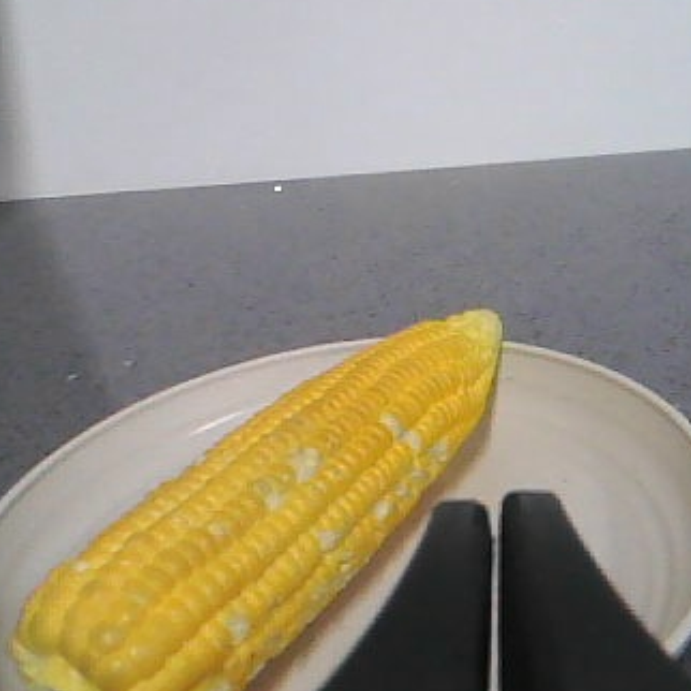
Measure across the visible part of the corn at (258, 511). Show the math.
Physical size ≈ 4.6 cm
Edges: (205, 458), (338, 592)
Size in the image = sqrt((338 - 205)^2 + (592 - 458)^2) = 189 px
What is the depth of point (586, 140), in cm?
66.6
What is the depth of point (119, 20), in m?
0.631
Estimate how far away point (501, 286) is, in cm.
47.0
